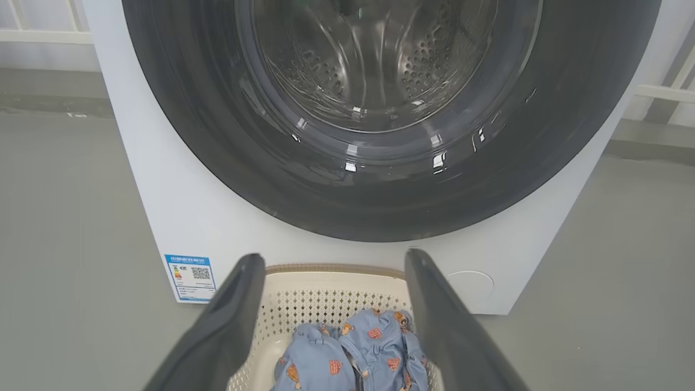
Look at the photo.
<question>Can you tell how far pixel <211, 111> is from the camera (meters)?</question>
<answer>0.375 meters</answer>
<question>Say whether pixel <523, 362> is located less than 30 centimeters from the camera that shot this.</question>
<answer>no</answer>
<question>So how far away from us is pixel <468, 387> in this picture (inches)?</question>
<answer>2.8 inches</answer>
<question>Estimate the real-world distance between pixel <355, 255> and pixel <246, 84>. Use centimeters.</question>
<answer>28.5 centimeters</answer>
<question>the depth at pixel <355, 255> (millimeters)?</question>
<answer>535 millimeters</answer>
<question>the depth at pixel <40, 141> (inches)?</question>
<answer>39.5 inches</answer>
